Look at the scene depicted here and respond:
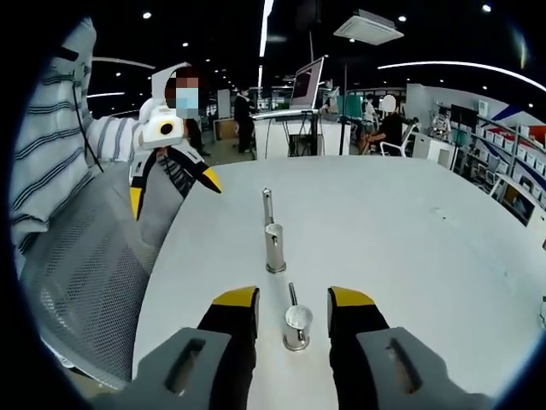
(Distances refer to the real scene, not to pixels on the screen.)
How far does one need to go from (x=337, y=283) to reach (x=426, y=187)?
19.16 inches

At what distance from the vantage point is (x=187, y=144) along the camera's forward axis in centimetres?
30.6

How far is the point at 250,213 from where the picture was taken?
0.343 meters

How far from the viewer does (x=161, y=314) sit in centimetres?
15.7

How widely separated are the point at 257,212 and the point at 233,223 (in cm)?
5.3

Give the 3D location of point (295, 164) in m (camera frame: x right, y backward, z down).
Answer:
(0.072, -0.583, -0.134)

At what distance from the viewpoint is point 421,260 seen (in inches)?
7.73

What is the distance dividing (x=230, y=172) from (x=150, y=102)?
355mm

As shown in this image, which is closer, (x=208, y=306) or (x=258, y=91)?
(x=208, y=306)

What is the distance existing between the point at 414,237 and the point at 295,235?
8.48 inches

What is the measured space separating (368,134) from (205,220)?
235.3cm

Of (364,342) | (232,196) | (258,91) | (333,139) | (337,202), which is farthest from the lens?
(258,91)

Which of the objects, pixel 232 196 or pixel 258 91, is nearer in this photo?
pixel 232 196

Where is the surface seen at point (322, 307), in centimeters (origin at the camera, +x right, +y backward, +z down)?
(5.3, -16.9, 11.1)

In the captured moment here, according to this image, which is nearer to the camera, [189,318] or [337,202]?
[189,318]

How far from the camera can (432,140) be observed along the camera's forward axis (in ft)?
6.813

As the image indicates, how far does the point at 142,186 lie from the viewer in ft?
0.712

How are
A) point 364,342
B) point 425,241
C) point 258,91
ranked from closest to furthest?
point 364,342, point 425,241, point 258,91

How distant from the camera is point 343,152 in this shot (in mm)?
2090

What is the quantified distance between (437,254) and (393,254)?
93 millimetres

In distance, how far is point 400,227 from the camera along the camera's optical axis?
0.890 feet

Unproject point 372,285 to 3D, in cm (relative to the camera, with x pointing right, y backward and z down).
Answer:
(12.0, -18.2, 9.9)

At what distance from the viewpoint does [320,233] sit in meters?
0.279
